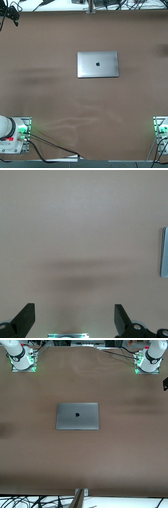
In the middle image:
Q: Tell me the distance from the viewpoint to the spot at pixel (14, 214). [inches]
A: Estimated at 20.9 in.
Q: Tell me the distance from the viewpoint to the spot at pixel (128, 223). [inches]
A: Estimated at 21.1 in.
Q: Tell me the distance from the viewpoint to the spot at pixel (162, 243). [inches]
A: Estimated at 21.6 in.
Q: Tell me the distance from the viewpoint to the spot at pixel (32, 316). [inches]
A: Estimated at 5.7 in.
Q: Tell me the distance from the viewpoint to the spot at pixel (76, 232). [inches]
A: Estimated at 21.4 in.
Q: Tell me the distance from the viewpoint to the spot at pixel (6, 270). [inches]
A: Estimated at 22.7 in.
